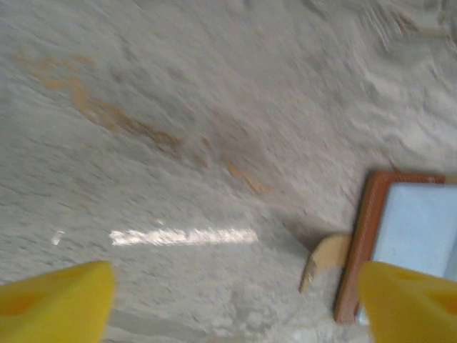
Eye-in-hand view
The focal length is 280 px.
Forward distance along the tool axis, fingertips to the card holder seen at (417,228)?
7.4 centimetres.
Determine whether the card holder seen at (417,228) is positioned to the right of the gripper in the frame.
Yes.
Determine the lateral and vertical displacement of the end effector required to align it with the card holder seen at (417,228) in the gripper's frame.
11.4 centimetres to the right, 3.5 centimetres down.
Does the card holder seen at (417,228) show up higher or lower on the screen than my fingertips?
Higher.
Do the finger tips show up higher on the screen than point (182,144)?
No.
